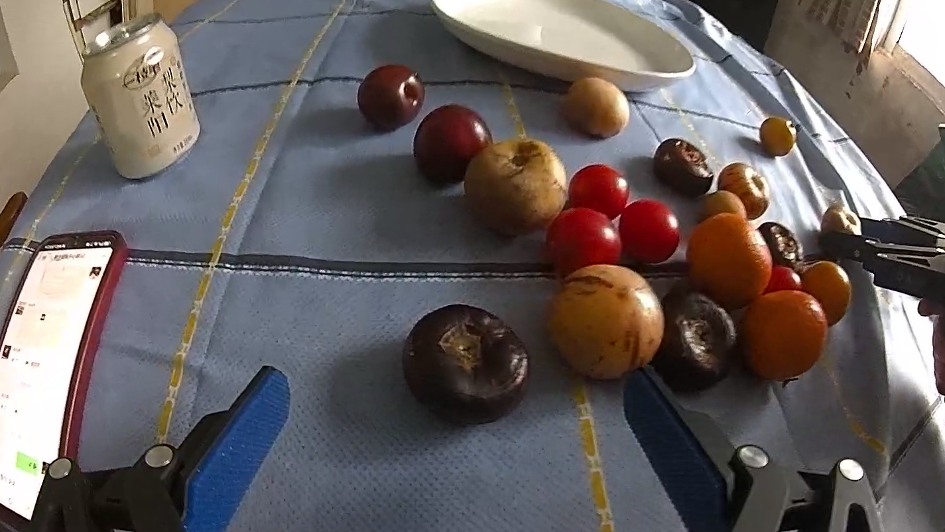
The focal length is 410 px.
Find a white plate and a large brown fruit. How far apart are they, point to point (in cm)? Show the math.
White plate: at (554, 31), depth: about 36.7 cm
Large brown fruit: at (518, 180), depth: about 16.7 cm
Gap across the image: about 21.5 cm
Depth gap = 36.7 - 16.7 = 20.0 cm
Total distance = sqrt(gap across the image^2 + depth gap^2) = sqrt(21.5^2 + 20.0^2) = 29.4 cm
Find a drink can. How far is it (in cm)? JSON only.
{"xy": [134, 81], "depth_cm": 15.0}
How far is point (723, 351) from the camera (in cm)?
13.8
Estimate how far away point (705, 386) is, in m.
0.137
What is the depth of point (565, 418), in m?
0.136
